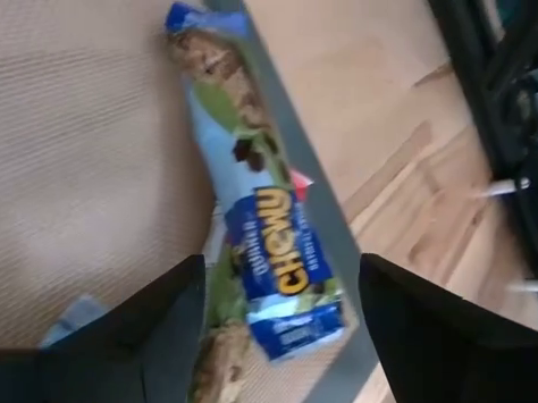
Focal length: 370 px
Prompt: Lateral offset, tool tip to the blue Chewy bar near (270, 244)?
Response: Relative to the jaws, the side-to-side position of the blue Chewy bar near (270, 244) is 0.4 centimetres left.

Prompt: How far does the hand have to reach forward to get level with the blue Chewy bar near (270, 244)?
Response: For the fingertips to be even with the blue Chewy bar near (270, 244), the arm must advance 0.6 centimetres.

